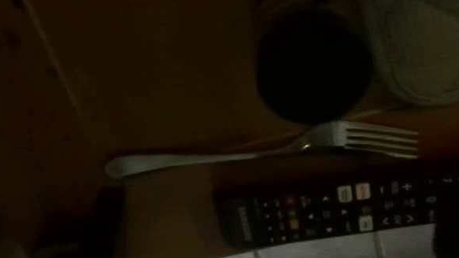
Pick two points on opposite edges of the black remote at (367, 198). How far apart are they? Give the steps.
Actual span ≈ 3.7 cm
Edge pixels: (363, 169), (372, 230)
Apparent span = √((372 - 363)² + (230 - 169)²) = 62 px
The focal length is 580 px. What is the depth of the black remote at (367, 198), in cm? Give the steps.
Distance from the camera = focal length × actual span / apparent span = 580 × 3.7 / 62 = 34.6 cm
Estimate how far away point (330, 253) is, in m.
1.361
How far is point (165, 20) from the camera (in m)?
0.308
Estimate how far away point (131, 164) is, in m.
0.355
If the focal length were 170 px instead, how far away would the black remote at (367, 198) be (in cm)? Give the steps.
Distance from the camera = focal length × actual span / apparent span = 170 × 3.7 / 62 = 10.1 cm
